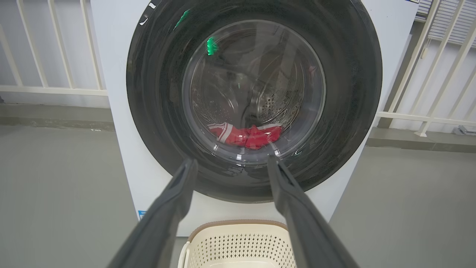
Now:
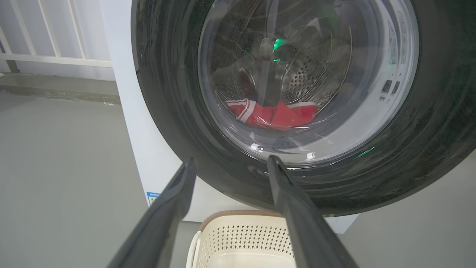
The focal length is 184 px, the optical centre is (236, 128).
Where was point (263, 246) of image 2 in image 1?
[249, 254]
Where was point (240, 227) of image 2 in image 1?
[226, 236]
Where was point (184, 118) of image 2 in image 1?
[170, 140]
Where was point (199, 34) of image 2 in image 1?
[181, 72]
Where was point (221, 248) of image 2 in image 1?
[209, 259]
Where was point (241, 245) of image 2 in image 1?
[229, 255]
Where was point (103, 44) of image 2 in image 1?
[90, 73]
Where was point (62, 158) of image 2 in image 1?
[51, 185]
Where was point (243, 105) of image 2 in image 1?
[222, 128]
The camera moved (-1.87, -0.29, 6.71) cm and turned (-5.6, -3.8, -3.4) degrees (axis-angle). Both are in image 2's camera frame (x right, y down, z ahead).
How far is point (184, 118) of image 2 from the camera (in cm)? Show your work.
Match in image 1: (170, 140)
Lens distortion: small
With the camera's turn undone = (170, 140) rotated by (5.6, 3.8, 3.4) degrees = (183, 118)
Parallax in x = 183 - 184 = -1 px, too small to triangulate
Estimated depth ≈ 31.5 cm
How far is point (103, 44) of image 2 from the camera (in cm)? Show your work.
Match in image 1: (90, 73)
Lens distortion: small
With the camera's turn undone = (90, 73) rotated by (5.6, 3.8, 3.4) degrees = (108, 48)
Parallax in x = 108 - 103 = 5 px, too small to triangulate
Estimated depth ≈ 90.7 cm
